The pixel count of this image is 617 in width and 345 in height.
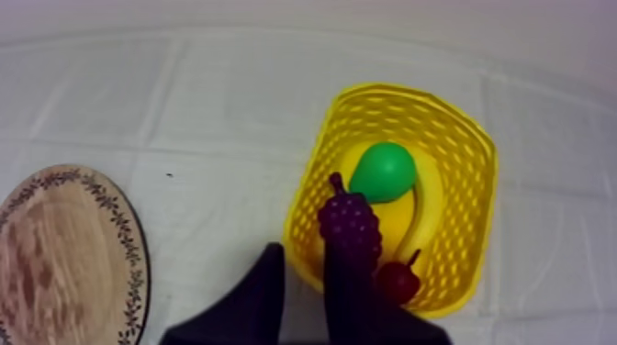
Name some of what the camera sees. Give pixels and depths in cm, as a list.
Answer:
- banana (426, 197): 37.5 cm
- yellow basket (460, 156): 36.9 cm
- green pear (386, 171): 36.1 cm
- small red fruit (397, 277): 32.3 cm

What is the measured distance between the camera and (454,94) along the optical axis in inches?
18.42

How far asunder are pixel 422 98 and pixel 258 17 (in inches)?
11.44

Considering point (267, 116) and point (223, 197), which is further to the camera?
point (267, 116)

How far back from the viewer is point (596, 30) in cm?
38.9

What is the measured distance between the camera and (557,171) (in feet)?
1.416

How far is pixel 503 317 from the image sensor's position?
35.9cm

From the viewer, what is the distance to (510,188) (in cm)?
41.8

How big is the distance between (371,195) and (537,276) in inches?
9.67

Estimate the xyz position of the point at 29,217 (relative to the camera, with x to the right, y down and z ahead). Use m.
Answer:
(-0.402, 0.060, 0.373)

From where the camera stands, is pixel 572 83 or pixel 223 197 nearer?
pixel 223 197

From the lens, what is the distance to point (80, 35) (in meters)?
0.487

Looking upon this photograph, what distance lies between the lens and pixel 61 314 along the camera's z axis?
1.092 feet

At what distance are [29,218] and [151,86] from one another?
0.857 ft

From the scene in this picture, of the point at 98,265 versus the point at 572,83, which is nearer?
the point at 98,265

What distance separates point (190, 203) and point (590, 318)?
1.803ft

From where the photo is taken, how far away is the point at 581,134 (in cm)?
45.7

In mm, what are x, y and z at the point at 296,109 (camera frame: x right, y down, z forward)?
(-29, -81, 446)
